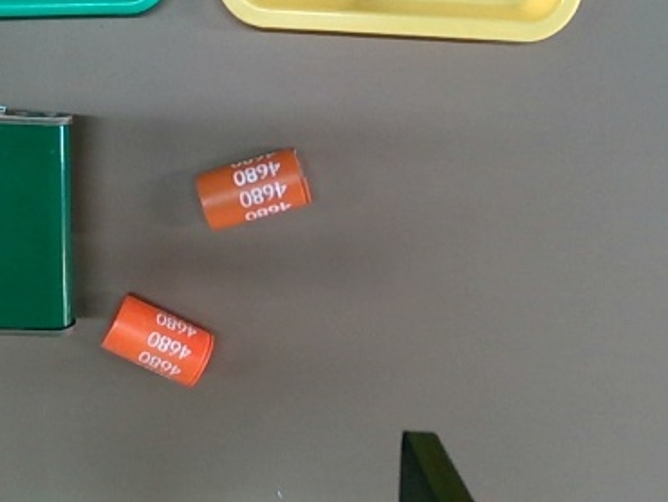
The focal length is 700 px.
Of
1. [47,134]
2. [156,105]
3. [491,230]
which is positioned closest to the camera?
[47,134]

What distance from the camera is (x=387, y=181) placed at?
568mm

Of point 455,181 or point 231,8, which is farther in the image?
point 455,181

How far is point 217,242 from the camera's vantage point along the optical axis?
1.849 ft

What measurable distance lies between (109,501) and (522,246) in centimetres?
42.9

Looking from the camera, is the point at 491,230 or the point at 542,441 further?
the point at 542,441

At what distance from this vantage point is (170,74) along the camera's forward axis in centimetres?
51.1

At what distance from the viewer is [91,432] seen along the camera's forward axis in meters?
0.604

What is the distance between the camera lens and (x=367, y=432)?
0.647 metres

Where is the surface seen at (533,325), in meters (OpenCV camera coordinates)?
(0.170, 0.063, 0.634)

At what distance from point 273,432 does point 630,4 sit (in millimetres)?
456

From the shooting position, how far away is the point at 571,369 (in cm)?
65.5

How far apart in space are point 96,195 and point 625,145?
42.6 cm

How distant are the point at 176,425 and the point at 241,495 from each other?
9.5 centimetres

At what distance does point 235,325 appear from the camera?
591mm

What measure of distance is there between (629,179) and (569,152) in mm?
58

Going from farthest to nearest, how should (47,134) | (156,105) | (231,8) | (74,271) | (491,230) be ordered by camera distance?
(491,230), (74,271), (156,105), (231,8), (47,134)

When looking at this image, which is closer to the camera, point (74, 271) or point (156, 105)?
point (156, 105)

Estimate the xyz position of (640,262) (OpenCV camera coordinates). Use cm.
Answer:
(25.7, 0.8, 62.8)

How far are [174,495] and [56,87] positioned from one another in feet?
1.241

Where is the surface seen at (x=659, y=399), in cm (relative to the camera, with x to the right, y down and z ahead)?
(29.1, 13.3, 68.1)

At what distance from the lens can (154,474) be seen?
62.9 centimetres

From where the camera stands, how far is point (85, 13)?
468mm
